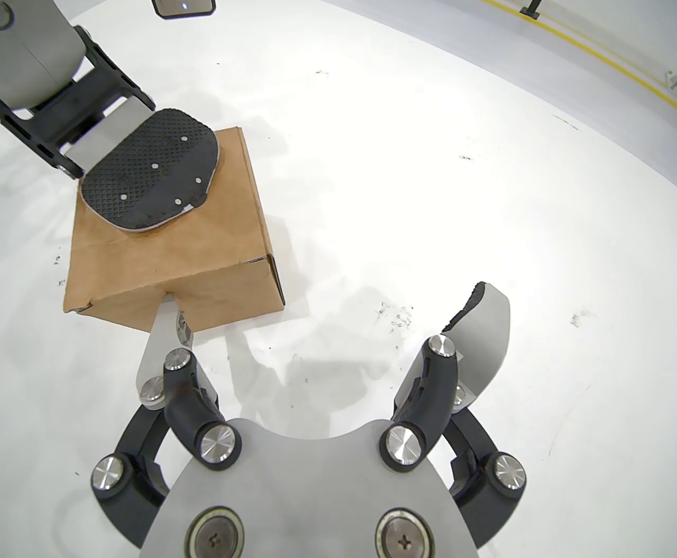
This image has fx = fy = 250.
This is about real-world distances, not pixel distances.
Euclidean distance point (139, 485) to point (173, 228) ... 0.088 meters.
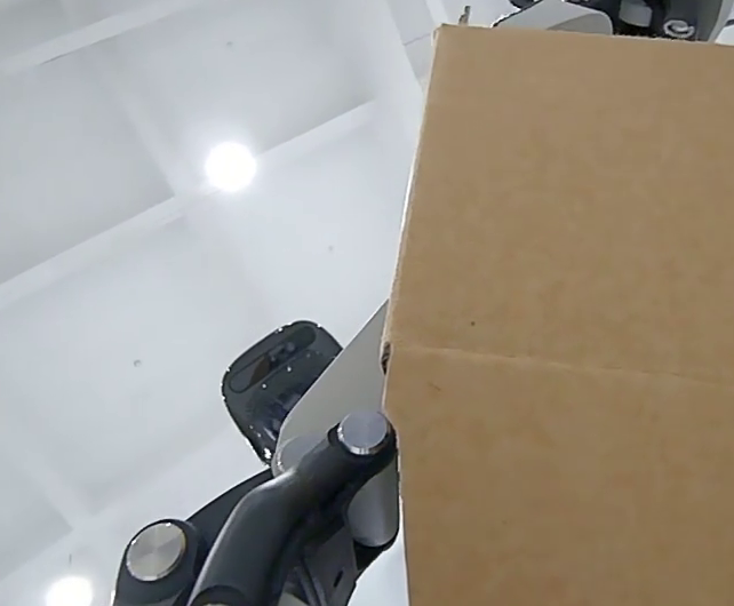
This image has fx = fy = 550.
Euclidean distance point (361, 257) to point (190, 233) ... 1.076 meters.
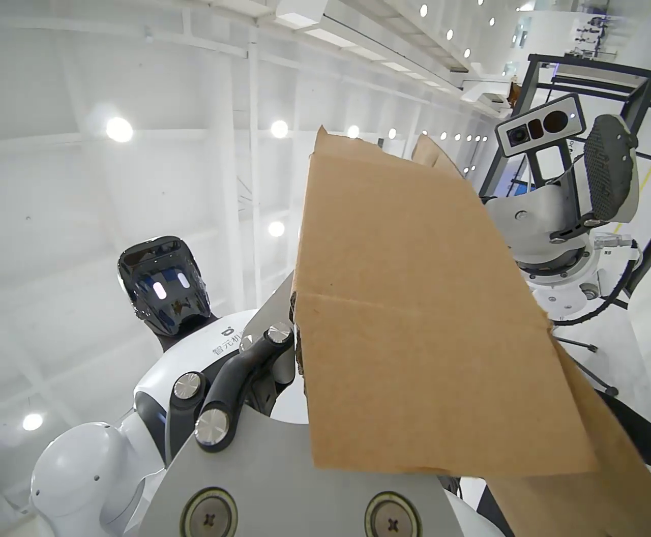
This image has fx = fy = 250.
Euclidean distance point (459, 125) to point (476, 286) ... 6.265 meters.
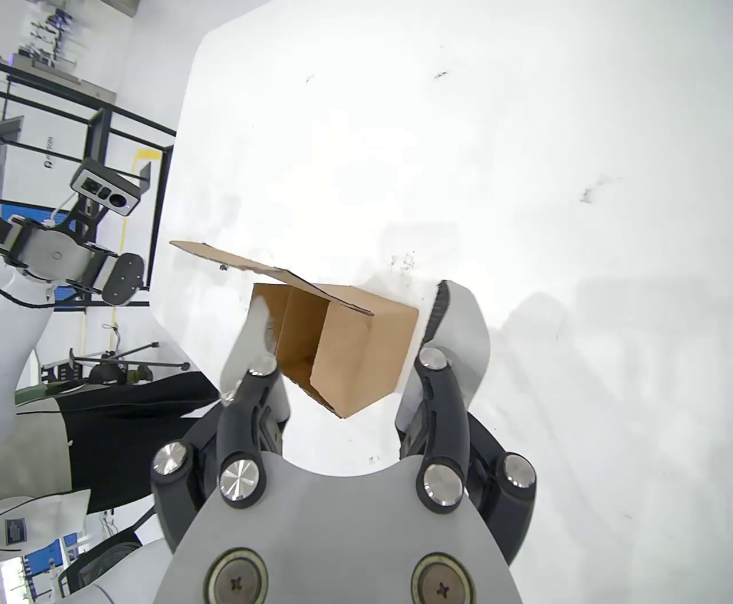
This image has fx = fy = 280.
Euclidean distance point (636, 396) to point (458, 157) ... 0.206 meters.
